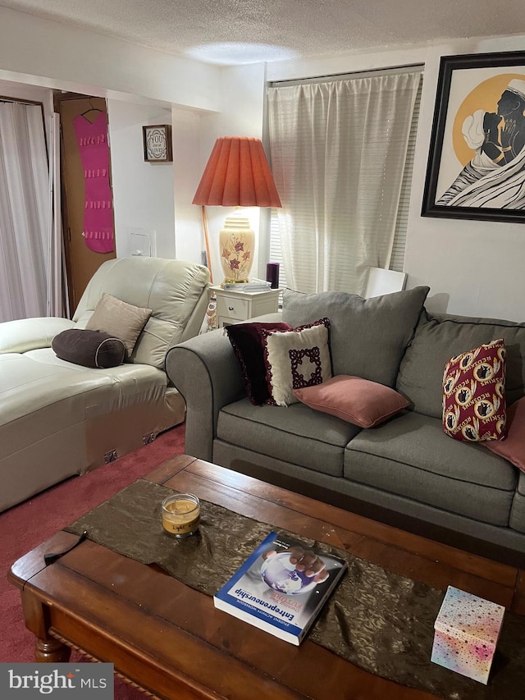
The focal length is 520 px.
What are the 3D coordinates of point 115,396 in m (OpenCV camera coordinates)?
(-0.77, 0.24, 2.70)

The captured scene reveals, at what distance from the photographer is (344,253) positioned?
3361 millimetres

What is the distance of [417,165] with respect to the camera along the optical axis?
114 inches

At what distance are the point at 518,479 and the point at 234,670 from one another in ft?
4.19

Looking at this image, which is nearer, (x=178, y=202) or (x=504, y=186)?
(x=504, y=186)

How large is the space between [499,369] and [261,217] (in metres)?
2.12

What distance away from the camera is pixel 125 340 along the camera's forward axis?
117 inches

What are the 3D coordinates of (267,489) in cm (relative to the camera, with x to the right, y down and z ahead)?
(2, 48, 177)

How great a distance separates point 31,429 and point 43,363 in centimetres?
60

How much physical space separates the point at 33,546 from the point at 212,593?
1144 mm

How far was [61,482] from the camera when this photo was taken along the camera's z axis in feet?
8.40

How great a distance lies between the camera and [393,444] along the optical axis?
2082mm

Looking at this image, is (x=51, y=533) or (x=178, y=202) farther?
(x=178, y=202)

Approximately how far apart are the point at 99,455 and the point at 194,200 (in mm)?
1681

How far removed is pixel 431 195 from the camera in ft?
9.39

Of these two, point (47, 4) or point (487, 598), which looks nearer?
point (487, 598)

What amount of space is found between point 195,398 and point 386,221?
164 centimetres

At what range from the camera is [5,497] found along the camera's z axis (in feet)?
7.51

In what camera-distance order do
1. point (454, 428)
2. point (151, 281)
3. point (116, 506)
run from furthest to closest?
point (151, 281), point (454, 428), point (116, 506)

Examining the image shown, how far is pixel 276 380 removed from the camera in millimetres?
2424

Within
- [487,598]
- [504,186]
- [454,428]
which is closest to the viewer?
[487,598]

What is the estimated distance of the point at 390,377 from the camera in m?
2.52

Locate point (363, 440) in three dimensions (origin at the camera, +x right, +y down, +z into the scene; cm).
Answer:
(42, 37, 212)
